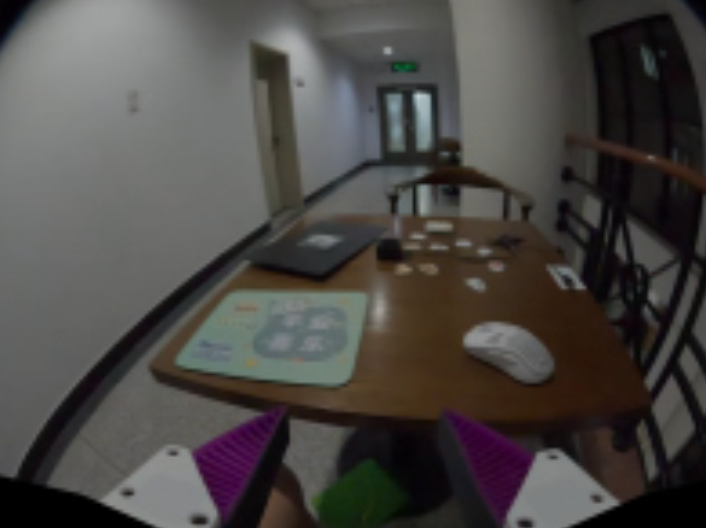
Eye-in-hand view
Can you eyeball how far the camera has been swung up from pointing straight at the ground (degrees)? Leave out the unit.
66

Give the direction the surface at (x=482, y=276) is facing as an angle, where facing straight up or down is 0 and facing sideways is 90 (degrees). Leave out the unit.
0

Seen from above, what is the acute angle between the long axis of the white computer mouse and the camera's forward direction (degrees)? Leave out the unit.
41

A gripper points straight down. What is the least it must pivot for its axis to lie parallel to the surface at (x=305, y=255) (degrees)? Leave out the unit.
88

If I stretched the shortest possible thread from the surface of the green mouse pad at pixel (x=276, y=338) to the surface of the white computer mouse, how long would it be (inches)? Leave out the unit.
5.3

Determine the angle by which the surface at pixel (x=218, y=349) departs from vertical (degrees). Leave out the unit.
89

